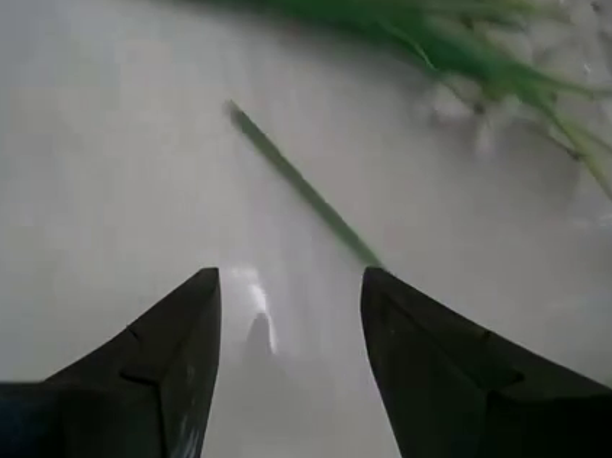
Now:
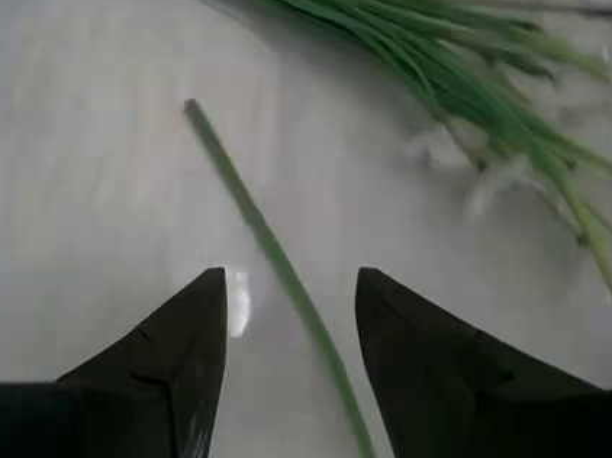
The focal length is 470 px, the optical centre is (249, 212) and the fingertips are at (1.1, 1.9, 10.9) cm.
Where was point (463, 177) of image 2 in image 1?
[466, 123]
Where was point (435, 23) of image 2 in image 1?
[416, 1]
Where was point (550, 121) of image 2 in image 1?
[528, 62]
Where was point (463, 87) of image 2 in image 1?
[450, 49]
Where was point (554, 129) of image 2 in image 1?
[534, 67]
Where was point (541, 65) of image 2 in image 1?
[510, 18]
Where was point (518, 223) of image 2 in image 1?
[519, 153]
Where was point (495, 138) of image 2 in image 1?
[485, 85]
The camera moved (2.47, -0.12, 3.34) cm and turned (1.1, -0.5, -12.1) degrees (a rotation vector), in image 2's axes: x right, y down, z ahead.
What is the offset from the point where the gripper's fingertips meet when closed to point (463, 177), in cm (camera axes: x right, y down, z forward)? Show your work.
Same point in image 1: (466, 123)
Lens distortion: small, but there's too little parallax to triangulate reliably
Depth by eye ≈ 18.5 cm
Right of the camera = (x - centre x) * depth / focal length = (463 - 249) * 18.5 / 470 = 8.4 cm
Down from the camera = (y - centre y) * depth / focal length = (177 - 212) * 18.5 / 470 = -1.4 cm
Offset = (right, down, depth) - fingertips = (8.4, -1.4, 18.5) - (1.1, 1.9, 10.9) = (7.3, -3.3, 7.6) cm
Between the fingers? no
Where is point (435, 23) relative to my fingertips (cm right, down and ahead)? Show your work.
Same point in image 1: (416, 1)
Lens distortion: small
Without the rotation = (416, 1) rotated by (-1.1, 0.5, 12.1) degrees = (459, 51)
Parallax in y = 51 - 23 = 28 px
Pixels from centre = 51 - 212 = -161 px
Depth = (focal length * move down - pixels from centre * move ahead) / parallax = (470 * (-0.12) - (-161) * 3.34) / 28 = (-56.4 - (-537.74)) / 28 = 481.34 / 28 = 17.2 cm
Right of the camera = (x - centre x) * depth / focal length = (435 - 249) * 17.2 / 470 = 6.8 cm
Down from the camera = (y - centre y) * depth / focal length = (23 - 212) * 17.2 / 470 = -6.9 cm
Offset = (right, down, depth) - fingertips = (6.8, -6.9, 17.2) - (1.1, 1.9, 10.9) = (5.7, -8.8, 6.3) cm
Between the fingers? no
